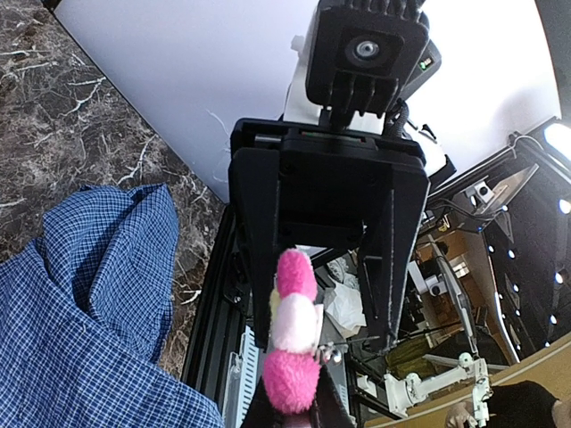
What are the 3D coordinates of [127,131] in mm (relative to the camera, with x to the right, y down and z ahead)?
(-301, -156, 533)

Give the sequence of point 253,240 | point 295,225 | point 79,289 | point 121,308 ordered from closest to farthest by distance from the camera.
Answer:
1. point 253,240
2. point 295,225
3. point 79,289
4. point 121,308

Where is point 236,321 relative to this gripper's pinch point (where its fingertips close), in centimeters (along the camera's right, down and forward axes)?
(-8.6, 15.0, 44.9)

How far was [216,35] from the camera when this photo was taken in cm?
55.0

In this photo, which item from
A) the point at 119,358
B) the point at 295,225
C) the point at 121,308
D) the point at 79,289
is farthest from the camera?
the point at 121,308

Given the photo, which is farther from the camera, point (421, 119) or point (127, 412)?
point (421, 119)

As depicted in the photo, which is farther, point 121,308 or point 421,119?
point 421,119

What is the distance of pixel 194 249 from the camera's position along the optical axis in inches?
21.60

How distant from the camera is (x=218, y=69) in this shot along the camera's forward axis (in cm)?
59.1

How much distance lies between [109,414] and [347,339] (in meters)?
0.849

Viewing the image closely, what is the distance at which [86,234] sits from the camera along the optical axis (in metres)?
0.300

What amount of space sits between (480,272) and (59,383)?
6.024 metres

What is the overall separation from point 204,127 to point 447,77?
56.0cm

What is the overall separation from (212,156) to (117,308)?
1.474 ft

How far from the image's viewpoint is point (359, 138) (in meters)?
0.153

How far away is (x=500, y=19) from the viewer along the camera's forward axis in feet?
1.499

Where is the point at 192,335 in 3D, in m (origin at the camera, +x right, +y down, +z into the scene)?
(-0.139, 0.193, 0.438)

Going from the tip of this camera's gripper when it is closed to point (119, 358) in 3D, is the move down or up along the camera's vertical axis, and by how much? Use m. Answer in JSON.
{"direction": "down", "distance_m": 0.067}

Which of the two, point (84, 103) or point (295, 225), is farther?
point (84, 103)

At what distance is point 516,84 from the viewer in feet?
1.781

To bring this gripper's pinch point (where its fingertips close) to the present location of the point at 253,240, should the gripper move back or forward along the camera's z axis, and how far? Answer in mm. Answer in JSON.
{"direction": "forward", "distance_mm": 28}

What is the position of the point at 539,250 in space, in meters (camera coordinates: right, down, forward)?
(3.885, 0.579, 3.454)

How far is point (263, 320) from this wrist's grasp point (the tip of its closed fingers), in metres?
0.023

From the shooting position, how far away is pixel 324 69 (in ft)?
0.355

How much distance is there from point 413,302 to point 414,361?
861 millimetres

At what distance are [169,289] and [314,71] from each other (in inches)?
15.21

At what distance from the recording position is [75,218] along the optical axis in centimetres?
27.7
